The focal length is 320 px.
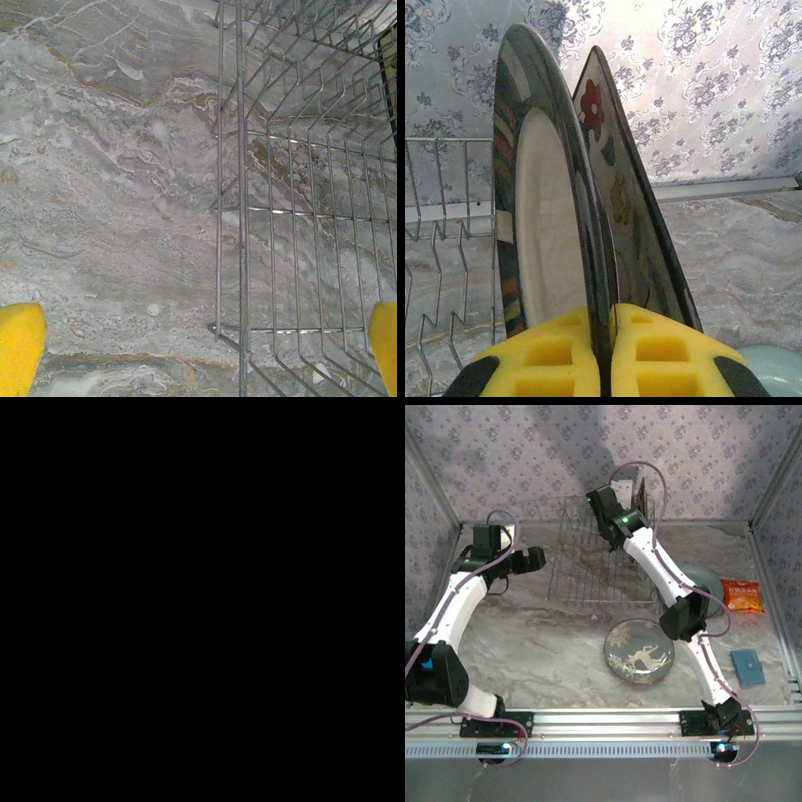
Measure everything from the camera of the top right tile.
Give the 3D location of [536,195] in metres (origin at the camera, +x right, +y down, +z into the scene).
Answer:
(-0.042, -0.002, 0.202)

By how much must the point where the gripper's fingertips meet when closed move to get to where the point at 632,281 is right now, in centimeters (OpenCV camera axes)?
(1.6, 1.3, 9.4)

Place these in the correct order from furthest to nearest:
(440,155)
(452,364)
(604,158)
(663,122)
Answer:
1. (663,122)
2. (440,155)
3. (452,364)
4. (604,158)

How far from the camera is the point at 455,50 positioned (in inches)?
9.96

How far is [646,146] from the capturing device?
0.414 meters

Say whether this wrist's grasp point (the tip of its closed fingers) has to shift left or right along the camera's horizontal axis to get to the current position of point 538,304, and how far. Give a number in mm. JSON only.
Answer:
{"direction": "left", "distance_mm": 46}

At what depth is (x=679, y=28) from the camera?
28.8 centimetres

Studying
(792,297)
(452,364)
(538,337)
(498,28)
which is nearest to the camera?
(538,337)

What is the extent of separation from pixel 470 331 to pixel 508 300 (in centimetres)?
10.5

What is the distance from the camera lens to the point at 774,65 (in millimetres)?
355

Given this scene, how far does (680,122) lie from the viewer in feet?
1.297

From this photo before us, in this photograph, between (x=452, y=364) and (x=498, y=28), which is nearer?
(x=498, y=28)

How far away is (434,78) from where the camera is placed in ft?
0.876

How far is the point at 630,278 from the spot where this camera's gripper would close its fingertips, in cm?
9.9

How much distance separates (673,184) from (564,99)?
0.447 metres

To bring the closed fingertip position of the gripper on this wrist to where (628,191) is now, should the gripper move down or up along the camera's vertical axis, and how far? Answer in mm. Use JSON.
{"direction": "up", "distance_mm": 40}

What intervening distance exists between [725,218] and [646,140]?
0.178 metres

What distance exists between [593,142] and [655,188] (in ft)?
0.844

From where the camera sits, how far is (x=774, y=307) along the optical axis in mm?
410

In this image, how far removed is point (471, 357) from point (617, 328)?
28.8cm

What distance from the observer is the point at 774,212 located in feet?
1.666

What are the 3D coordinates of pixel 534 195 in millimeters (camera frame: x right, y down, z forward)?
(-44, -2, 205)

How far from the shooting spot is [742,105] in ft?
1.301

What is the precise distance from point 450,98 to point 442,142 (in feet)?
0.186

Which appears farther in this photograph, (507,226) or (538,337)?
(507,226)

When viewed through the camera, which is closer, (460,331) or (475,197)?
(460,331)

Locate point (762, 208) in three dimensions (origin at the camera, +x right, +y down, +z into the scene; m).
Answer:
(0.251, 0.015, 0.508)
